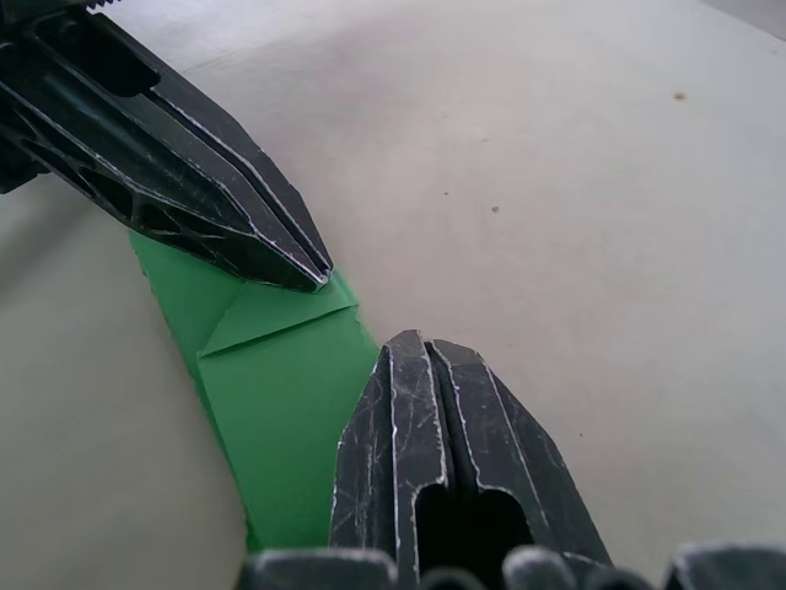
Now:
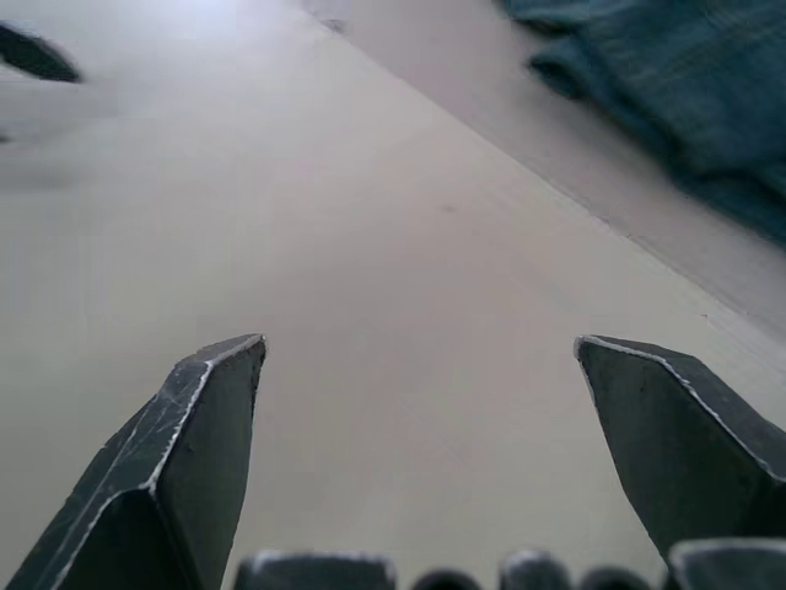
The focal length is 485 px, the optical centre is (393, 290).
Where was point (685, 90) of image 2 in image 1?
out of view
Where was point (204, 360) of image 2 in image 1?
on the gripper
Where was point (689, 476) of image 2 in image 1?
on the gripper
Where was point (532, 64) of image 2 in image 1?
out of view
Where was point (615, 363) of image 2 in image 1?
on the gripper
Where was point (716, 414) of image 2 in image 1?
on the gripper
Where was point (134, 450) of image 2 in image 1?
on the gripper
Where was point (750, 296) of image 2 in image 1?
out of view
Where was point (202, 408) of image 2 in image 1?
on the gripper
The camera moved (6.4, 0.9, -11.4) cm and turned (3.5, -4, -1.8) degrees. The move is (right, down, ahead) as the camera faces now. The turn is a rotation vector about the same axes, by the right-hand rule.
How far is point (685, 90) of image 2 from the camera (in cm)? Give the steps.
Match in image 1: out of view, so can't triangulate
Estimated depth ≈ 29.6 cm
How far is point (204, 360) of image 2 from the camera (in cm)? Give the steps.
Match in image 1: it moves with the camera, so can't triangulate
Estimated depth ≈ 7.8 cm
